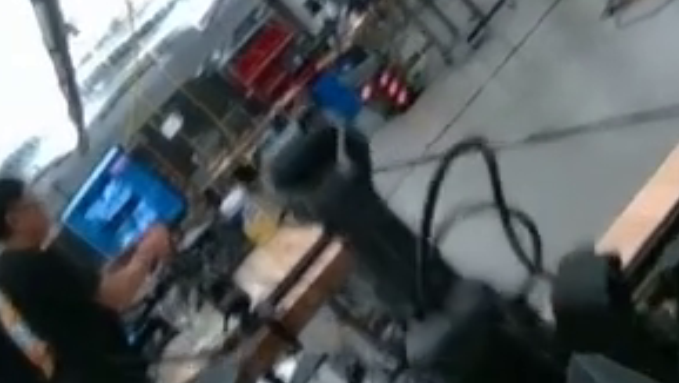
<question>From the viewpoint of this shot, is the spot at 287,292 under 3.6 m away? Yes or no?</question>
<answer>yes</answer>
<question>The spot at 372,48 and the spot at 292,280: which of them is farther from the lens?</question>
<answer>spot at 372,48</answer>
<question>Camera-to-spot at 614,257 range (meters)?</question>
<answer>0.42</answer>
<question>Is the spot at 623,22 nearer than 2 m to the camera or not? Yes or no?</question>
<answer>no</answer>
